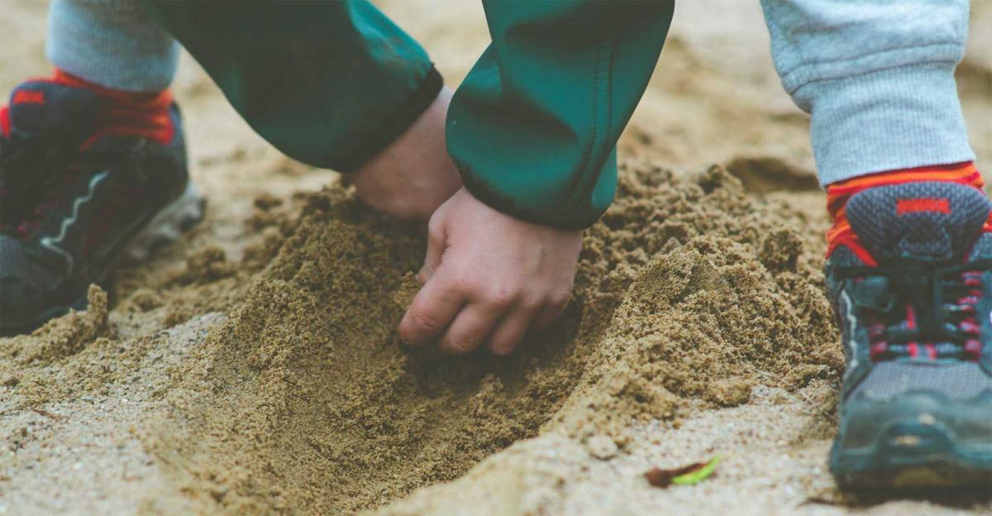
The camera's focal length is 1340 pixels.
Give the depth of the orange sock at pixel (886, 179) relative to the camera. Report lengths in millimeters. Format: JSON
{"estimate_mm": 620}
How far off is the spot at (655, 15) from whoever took this picture? Report lengths in millimeters. Format: JSON
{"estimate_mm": 636}
What depth would a depth sensor at the camera report for the spot at (30, 422)? Report lengths in millimeters. Format: JSON
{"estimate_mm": 652}
distance from camera to the spot at (894, 384)? Report lengths in millimeters. Format: JSON
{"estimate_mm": 582}
